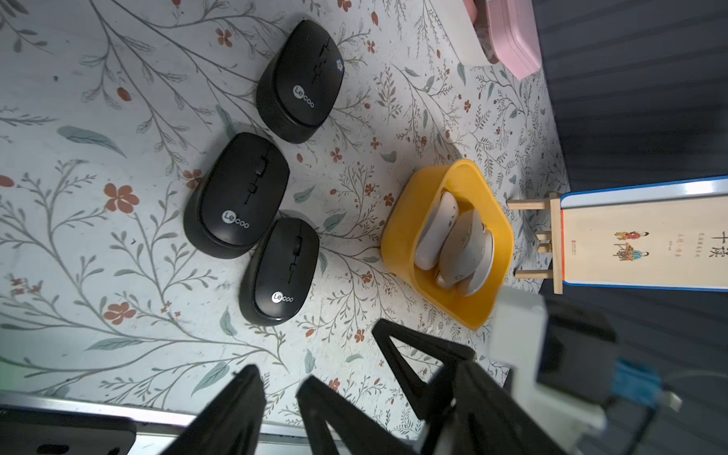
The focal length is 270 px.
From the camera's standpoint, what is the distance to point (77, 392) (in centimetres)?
17.7

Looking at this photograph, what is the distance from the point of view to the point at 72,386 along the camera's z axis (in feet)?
0.576

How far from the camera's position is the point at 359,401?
1.197 ft

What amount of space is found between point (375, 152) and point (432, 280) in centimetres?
20.9

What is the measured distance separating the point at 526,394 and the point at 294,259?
0.184 m

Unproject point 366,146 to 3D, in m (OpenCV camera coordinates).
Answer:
(0.003, -0.085, 0.299)

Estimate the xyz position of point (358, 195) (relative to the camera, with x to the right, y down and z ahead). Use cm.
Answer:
(-0.7, -3.4, 30.4)

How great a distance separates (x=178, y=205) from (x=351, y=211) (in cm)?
16.4

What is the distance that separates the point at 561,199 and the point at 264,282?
0.514 m

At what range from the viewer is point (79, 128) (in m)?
0.158

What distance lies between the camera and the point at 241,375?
86 mm

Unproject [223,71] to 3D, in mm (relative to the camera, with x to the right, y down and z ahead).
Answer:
(-108, -112, 201)

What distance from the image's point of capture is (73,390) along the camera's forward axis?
0.577ft

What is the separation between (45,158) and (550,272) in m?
0.736

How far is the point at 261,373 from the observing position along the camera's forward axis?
0.867ft

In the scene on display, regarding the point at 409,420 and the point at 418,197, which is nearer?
the point at 418,197

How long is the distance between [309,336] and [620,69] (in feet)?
2.324

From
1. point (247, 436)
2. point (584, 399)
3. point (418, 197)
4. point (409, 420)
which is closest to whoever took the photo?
point (247, 436)

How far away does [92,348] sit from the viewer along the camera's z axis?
0.179m

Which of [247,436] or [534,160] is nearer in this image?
[247,436]

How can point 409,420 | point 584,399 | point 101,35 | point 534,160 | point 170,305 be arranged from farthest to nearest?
point 534,160 → point 409,420 → point 170,305 → point 101,35 → point 584,399

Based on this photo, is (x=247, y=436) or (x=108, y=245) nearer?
(x=247, y=436)

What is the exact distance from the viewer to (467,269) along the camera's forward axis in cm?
36.7
